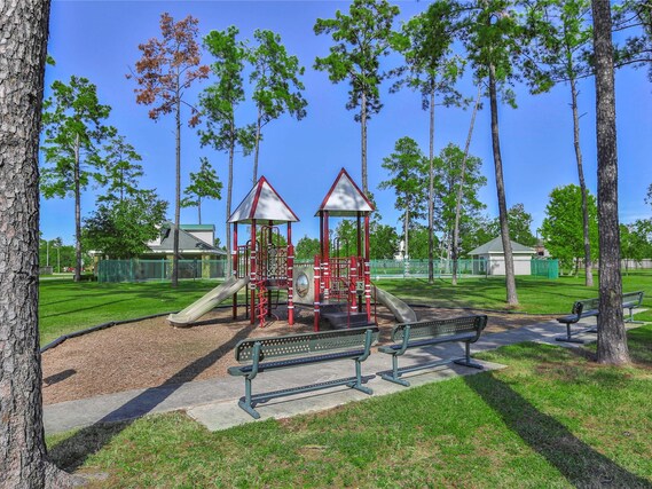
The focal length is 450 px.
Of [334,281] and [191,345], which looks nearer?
[191,345]

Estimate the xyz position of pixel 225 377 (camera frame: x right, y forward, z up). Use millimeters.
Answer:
(-1522, 6792, -2012)

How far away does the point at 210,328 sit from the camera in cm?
1198

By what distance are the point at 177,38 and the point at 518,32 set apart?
22966 mm

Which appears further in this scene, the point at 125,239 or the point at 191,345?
the point at 125,239

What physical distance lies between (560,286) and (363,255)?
20.8 m

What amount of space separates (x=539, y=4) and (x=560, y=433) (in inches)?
610

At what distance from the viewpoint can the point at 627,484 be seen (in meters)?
3.19

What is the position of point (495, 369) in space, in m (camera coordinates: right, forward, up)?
(2.61, 6.77, -1.92)

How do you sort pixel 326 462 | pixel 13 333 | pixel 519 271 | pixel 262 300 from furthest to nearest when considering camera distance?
pixel 519 271
pixel 262 300
pixel 326 462
pixel 13 333

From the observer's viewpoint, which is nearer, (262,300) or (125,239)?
(262,300)

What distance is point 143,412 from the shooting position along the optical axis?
5.10 meters

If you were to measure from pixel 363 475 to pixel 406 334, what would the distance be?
2883mm

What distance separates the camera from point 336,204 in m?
12.2

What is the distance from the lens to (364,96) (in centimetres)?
2611

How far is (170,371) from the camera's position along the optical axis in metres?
7.19

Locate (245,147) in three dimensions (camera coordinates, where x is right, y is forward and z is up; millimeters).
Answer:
(-6413, 35948, 7813)

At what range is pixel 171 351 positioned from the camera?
28.9ft

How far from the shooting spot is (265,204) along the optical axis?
1295cm

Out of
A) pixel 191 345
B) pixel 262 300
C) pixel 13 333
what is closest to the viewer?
pixel 13 333

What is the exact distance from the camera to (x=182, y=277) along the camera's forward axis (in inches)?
1668

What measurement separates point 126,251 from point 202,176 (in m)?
9.20

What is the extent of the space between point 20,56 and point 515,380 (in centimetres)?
643
